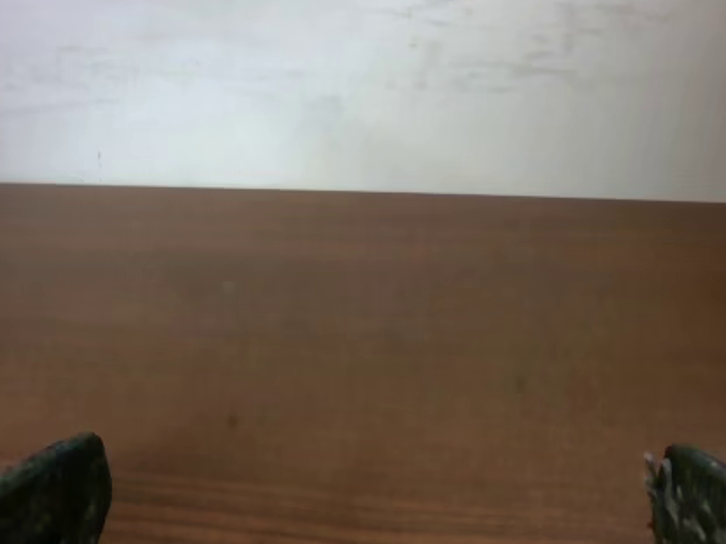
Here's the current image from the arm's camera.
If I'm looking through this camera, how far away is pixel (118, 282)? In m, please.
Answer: 0.470 m
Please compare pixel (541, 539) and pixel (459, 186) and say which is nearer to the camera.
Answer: Pixel (541, 539)
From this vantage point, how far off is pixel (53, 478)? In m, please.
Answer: 0.082 m
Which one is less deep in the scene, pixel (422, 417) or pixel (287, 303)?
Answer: Pixel (422, 417)
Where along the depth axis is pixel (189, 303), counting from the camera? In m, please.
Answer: 0.443 m
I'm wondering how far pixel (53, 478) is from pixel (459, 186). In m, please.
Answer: 0.567 m
